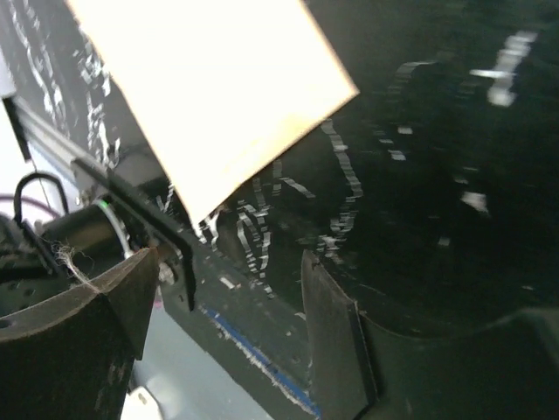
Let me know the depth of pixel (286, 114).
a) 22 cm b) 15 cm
b) 15 cm
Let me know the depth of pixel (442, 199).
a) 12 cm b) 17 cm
a) 12 cm
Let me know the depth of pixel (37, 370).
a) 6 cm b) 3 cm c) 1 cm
a) 6 cm
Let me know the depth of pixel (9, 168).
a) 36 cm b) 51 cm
b) 51 cm
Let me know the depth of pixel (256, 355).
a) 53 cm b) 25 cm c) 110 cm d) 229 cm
b) 25 cm
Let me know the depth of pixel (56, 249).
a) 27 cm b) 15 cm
a) 27 cm
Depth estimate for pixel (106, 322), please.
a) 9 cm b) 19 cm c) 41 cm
a) 9 cm
